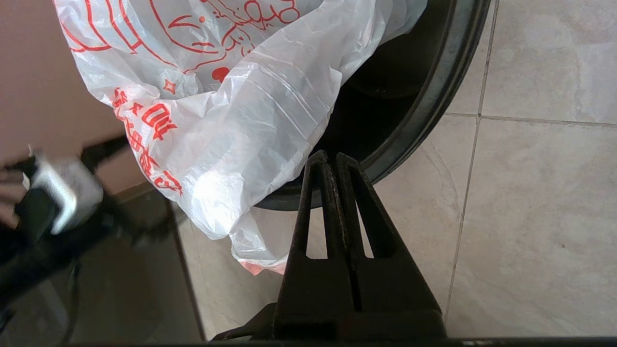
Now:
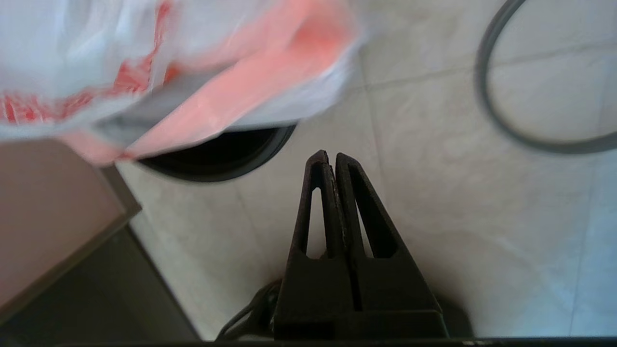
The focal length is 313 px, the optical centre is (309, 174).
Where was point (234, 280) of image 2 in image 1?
[251, 282]
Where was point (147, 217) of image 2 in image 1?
hidden
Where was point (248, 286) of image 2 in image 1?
[262, 293]
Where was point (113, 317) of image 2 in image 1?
[124, 276]
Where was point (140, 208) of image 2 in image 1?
hidden
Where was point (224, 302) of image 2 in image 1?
[234, 298]
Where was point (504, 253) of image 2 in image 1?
out of view
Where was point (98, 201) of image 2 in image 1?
hidden
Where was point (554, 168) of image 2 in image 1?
out of view
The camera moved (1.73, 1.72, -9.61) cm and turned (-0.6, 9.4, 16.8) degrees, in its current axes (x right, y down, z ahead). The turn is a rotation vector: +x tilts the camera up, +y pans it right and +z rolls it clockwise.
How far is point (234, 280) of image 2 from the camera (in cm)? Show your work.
Match in image 1: (251, 282)
Lens distortion: small
With the camera's turn undone = (251, 282) rotated by (0.6, -9.4, -16.8) degrees = (232, 302)
Disparity in y = 302 - 280 = 22 px
Pixels from centre = 302 - 174 = 128 px
Depth = (focal length * move down - pixels from centre * move ahead) / disparity = (313 * 1.72 - 128 * (-9.61)) / 22 = (538.36 - (-1230.08)) / 22 = 1768.44 / 22 = 80.4 cm
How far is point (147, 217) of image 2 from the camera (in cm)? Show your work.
Match in image 1: hidden, so can't triangulate
Estimated depth: about 79.9 cm
